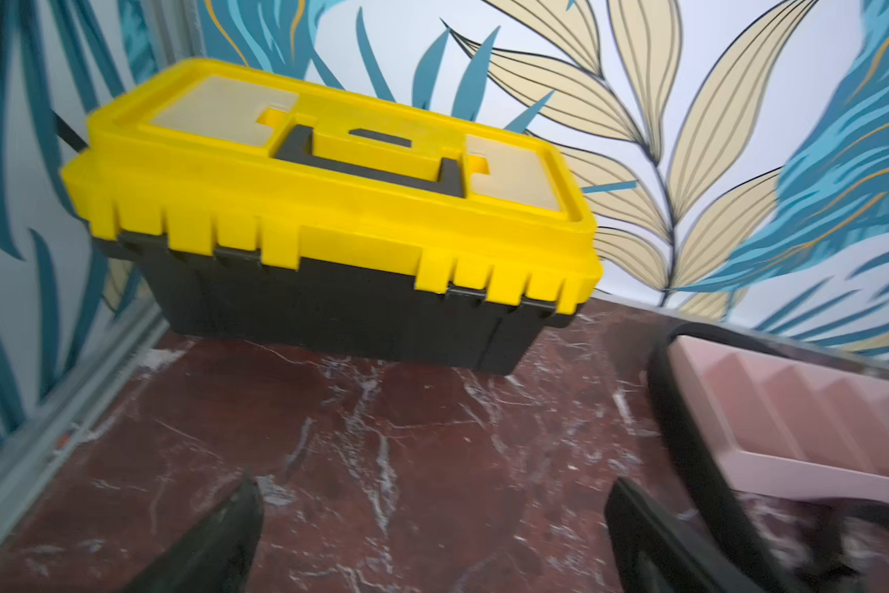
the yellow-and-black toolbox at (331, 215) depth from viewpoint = 8.7 inches
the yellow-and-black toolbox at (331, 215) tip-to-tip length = 13.6 inches
